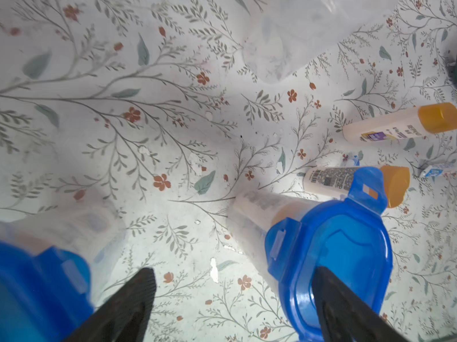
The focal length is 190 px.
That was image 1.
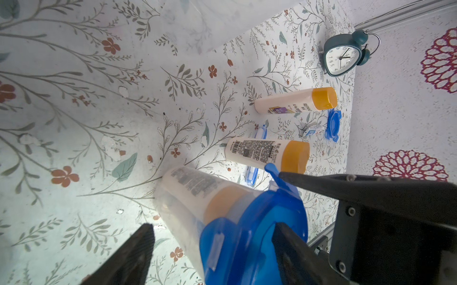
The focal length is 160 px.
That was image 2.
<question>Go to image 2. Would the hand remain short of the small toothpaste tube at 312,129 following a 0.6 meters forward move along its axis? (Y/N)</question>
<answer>N</answer>
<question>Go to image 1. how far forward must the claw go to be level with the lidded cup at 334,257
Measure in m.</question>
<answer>roughly 0.019 meters</answer>
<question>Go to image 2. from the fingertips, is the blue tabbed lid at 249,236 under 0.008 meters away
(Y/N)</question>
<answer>N</answer>
